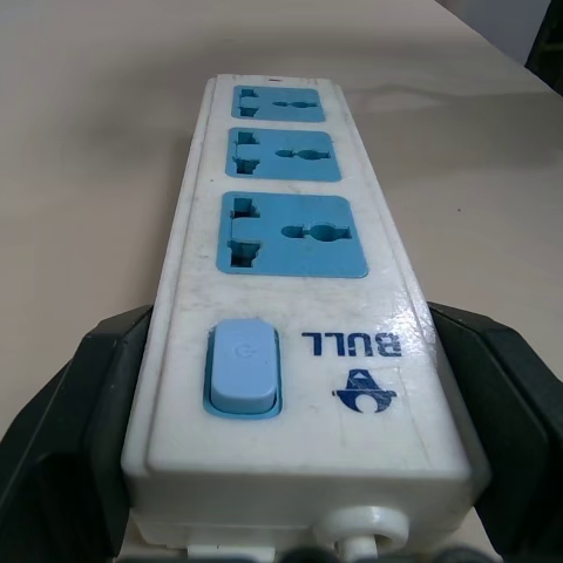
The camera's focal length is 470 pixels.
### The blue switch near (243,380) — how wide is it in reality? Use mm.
12 mm

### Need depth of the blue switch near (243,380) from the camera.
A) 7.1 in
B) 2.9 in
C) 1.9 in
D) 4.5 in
B)

